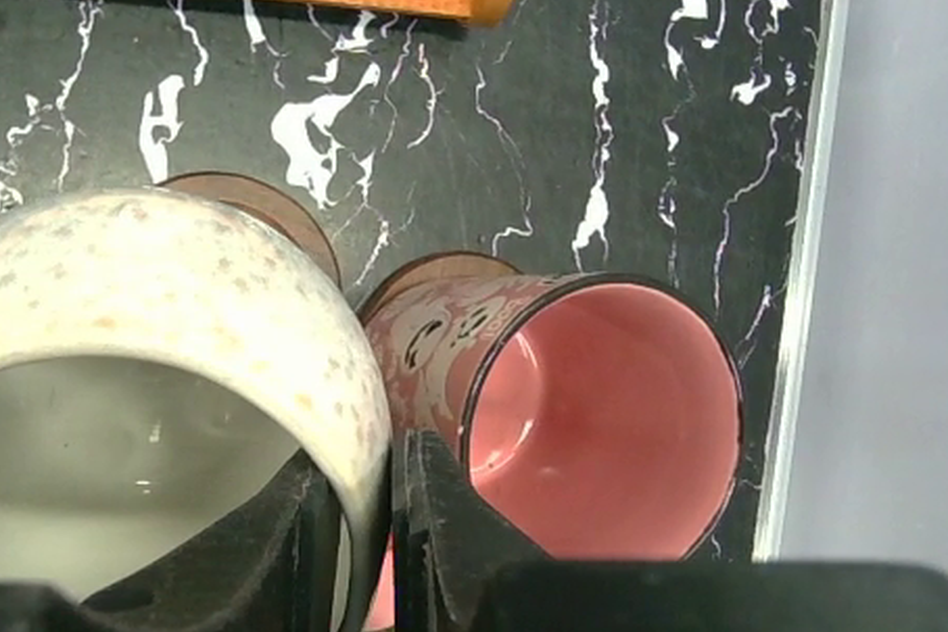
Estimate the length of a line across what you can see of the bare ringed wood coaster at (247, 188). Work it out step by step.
Physical size ≈ 5.8 cm
Edges: (194, 173), (335, 253)
Size in the image = √((335 - 194)² + (253 - 173)²) = 162 px
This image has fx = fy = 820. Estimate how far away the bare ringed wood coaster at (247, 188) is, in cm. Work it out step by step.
Distance = focal length × physical size / size in the image = 820 × 5.8 / 162 = 29.4 cm
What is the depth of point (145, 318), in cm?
10.7
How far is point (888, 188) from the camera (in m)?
0.40
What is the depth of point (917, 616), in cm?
3.3
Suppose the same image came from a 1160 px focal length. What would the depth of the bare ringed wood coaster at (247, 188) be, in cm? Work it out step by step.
Distance = focal length × physical size / size in the image = 1160 × 5.8 / 162 = 41.5 cm
